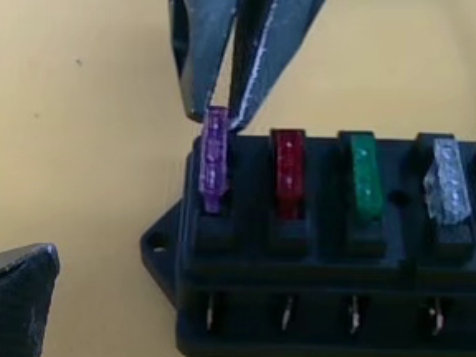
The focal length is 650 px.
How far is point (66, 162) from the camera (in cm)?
18.0
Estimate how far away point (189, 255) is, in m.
0.131
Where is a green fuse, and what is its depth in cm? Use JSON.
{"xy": [361, 141], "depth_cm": 13.8}
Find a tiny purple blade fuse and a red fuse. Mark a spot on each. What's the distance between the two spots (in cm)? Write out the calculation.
Tiny purple blade fuse: pixel (214, 128), depth: about 13.2 cm
Red fuse: pixel (288, 141), depth: about 13.6 cm
Gap in the image plane: about 1.6 cm
Depth gap = 13.6 - 13.2 = 0.4 cm
Total distance = sqrt(gap in the image plane^2 + depth gap^2) = sqrt(1.6^2 + 0.4^2) = 1.6 cm
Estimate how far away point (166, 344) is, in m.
0.152
